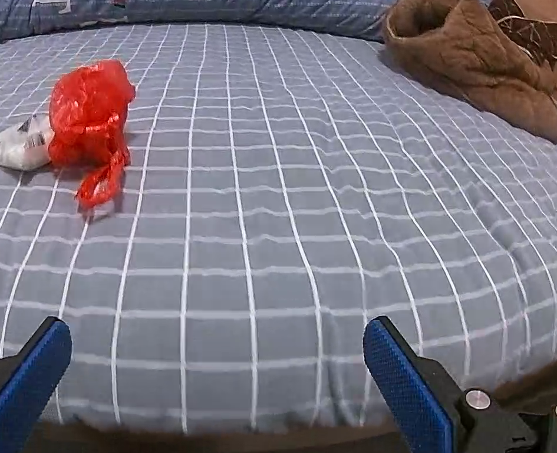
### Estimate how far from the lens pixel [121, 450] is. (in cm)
I'd say 37.4 centimetres.

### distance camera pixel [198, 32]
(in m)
Roughly 0.808 metres from the viewpoint.

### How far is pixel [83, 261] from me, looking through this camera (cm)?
Looks like 27.2 centimetres.

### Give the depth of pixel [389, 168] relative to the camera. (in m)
About 0.438 metres.

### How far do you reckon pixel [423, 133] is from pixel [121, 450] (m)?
The distance is about 0.623 metres.

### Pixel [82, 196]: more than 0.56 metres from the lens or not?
No

